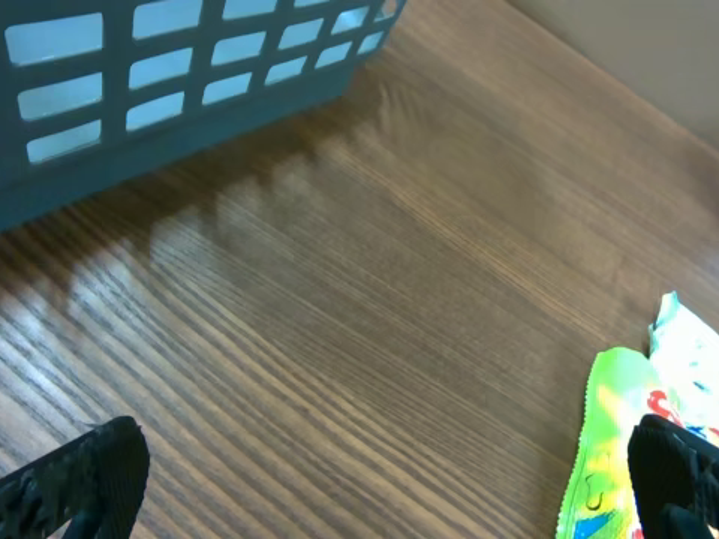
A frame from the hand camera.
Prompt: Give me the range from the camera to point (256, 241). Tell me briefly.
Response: The distance between the lens and point (256, 241) is 253 millimeters.

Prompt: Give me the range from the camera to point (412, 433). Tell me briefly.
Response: The distance between the lens and point (412, 433) is 222 millimeters.

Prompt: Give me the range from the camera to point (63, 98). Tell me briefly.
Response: The distance between the lens and point (63, 98) is 164 millimeters.

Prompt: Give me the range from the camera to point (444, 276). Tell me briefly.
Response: The distance between the lens and point (444, 276) is 281 millimeters.

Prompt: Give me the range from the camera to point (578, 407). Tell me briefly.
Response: The distance between the lens and point (578, 407) is 261 millimeters.

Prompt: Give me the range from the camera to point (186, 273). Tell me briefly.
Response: The distance between the lens and point (186, 273) is 231 millimeters.

